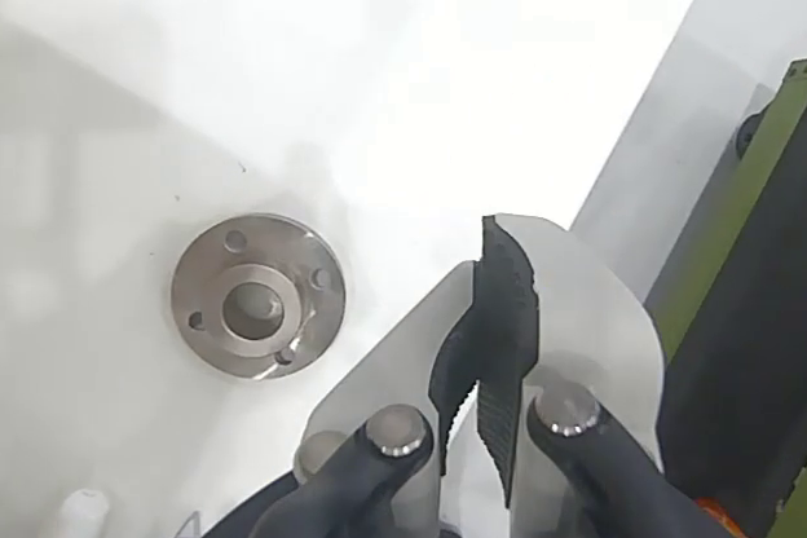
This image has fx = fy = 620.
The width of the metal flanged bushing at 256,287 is 5.5 cm.
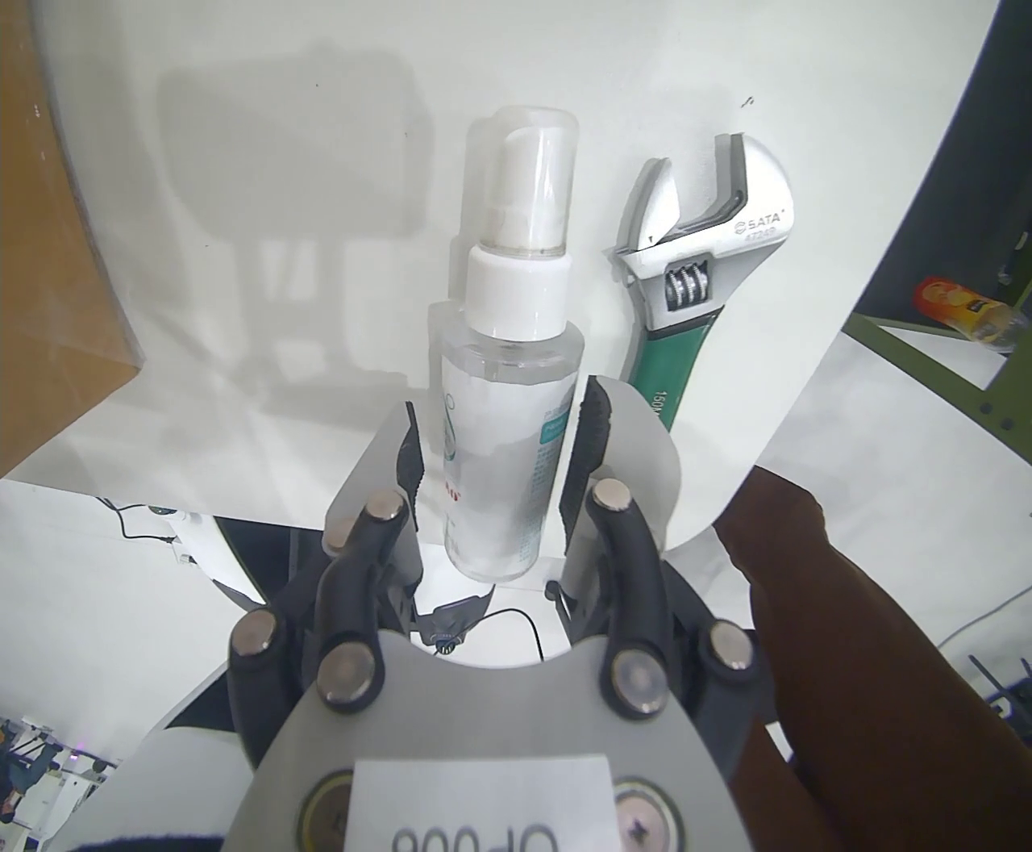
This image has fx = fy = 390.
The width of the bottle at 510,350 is 3.8 cm.
